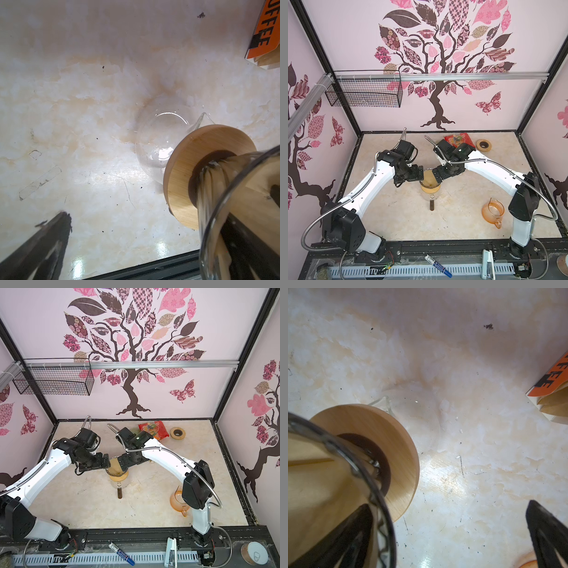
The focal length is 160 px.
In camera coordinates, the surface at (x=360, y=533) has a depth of 0.09 m.
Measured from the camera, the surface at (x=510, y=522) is 0.25 m away.
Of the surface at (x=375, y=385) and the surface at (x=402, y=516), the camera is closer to the surface at (x=375, y=385).
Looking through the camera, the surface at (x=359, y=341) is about 0.24 m away.
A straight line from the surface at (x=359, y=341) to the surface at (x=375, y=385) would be 0.06 m long.
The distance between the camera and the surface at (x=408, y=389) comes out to 0.24 m.
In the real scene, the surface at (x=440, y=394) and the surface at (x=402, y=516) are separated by 0.20 m, point to point.
